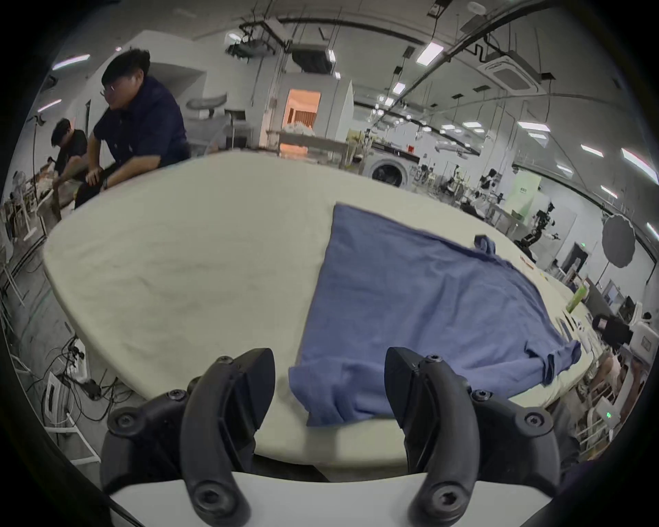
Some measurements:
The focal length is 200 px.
In this photo, of point [367, 259] and point [344, 99], the more distant one is point [344, 99].
In camera coordinates, the shirt seen at [420, 303] has a depth of 25.3 cm.
Point [486, 295] sits 31.5 cm from the camera.
Point [362, 133] appears at a camera distance of 634.5 cm.
From the viewpoint of this photo, point [489, 351] is 20.0 cm away.
The direct distance between point [446, 240] and the shirt seen at [420, 303] works out to 29.7 cm.
From where the picture was taken, point [344, 333] is about 19.1 cm away.
